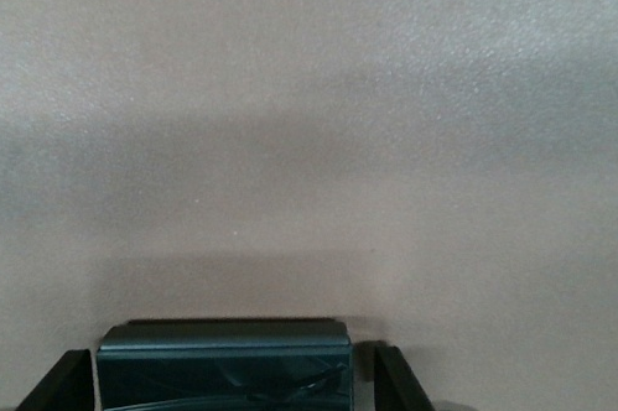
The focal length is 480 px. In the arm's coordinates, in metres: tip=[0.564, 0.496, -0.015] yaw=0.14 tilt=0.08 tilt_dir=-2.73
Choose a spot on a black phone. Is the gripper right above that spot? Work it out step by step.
Black phone: at (223, 391)
Where the gripper would land: (234, 357)
Offset right in the picture ~ 0.002 m
Offset up in the picture ~ 0.008 m, after correcting for the viewing angle (in raw pixels, the point is below the landing spot)
Picture right, in the arm's axes = (cos(yaw), sin(yaw)) = (cos(0.14), sin(0.14)) = (0.990, 0.140)
Picture up, in the arm's axes = (-sin(yaw), cos(yaw)) = (-0.140, 0.990)
Move = offset right * picture right + offset up * picture up = 0.002 * (0.990, 0.140) + 0.008 * (-0.140, 0.990) = (0.001, 0.008) m
New position = tip + move = (0.564, 0.496) + (0.001, 0.008) = (0.565, 0.504) m
Length of the move = sqrt(0.001**2 + 0.008**2) = 0.008 m
Lined up (within 0.02 m)? 0.008 < 0.02, so yes
